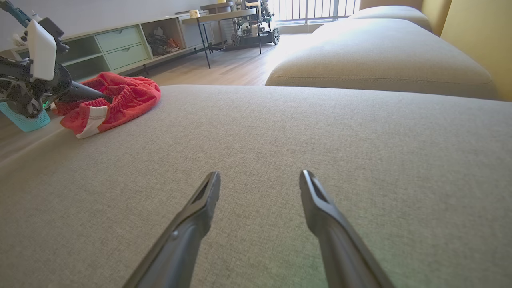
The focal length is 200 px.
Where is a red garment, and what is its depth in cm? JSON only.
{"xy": [93, 116], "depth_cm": 28.1}
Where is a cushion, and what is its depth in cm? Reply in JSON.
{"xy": [367, 54], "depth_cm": 56.6}
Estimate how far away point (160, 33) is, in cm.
231.8
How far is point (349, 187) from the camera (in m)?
0.15
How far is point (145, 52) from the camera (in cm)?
204.8
